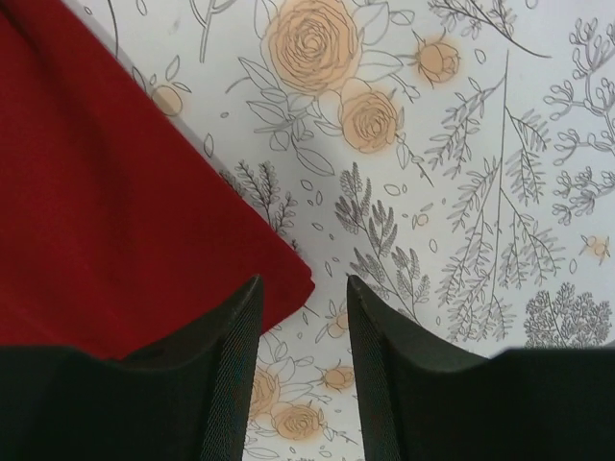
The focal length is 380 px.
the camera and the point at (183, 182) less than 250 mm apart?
Yes
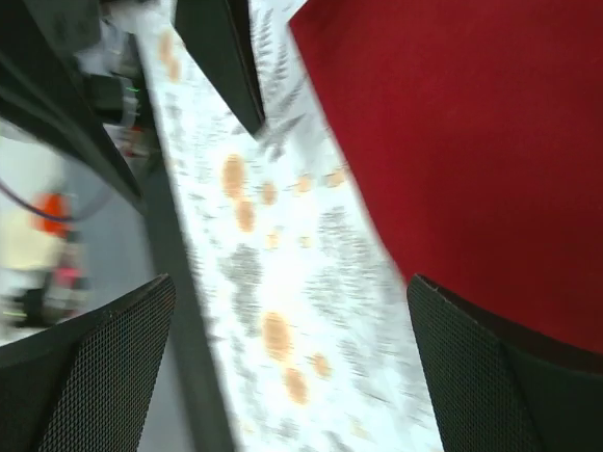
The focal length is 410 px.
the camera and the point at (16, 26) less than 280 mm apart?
Yes
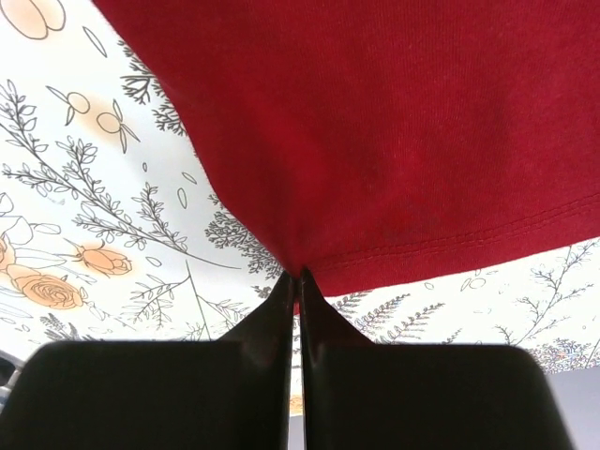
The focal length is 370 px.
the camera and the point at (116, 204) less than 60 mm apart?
No
